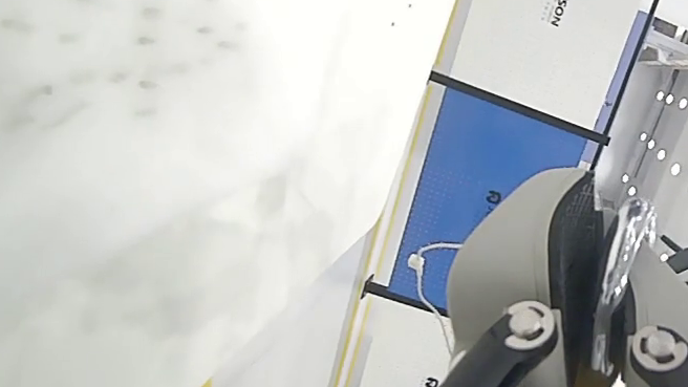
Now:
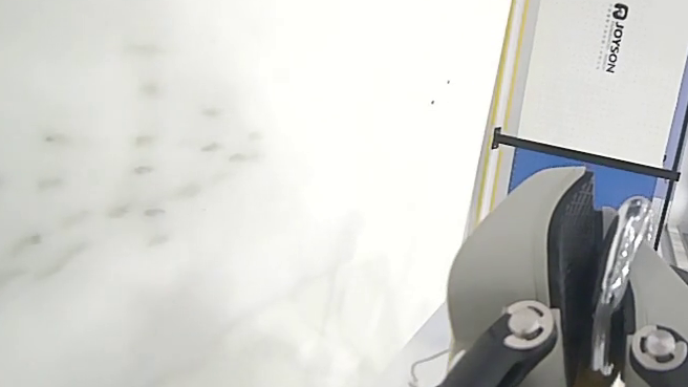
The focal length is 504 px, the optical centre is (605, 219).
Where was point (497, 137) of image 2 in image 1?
[431, 75]
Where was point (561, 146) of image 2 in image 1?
[495, 93]
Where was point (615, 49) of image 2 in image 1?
[562, 3]
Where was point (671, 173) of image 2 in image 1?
[602, 137]
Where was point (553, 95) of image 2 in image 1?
[492, 39]
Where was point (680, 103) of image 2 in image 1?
[619, 69]
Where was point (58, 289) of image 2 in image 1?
[58, 143]
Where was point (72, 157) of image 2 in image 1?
[91, 17]
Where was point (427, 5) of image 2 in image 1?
out of view
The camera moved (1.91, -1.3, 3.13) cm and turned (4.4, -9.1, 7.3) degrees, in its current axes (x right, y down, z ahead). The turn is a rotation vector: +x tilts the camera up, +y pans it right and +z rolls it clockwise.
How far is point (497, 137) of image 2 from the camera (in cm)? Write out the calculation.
Match in image 1: (431, 75)
Lens distortion: small
Without the rotation = (431, 75) rotated by (-4.4, 9.1, -7.3) degrees = (505, 138)
Shift in x = 505 - 497 = 8 px, too small to triangulate
Estimated depth ≈ 321.1 cm
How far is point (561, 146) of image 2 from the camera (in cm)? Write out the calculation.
Match in image 1: (495, 93)
Lens distortion: small
Without the rotation = (495, 93) rotated by (-4.4, 9.1, -7.3) degrees = (566, 145)
Shift in x = 566 - 561 = 5 px, too small to triangulate
Estimated depth ≈ 309.7 cm
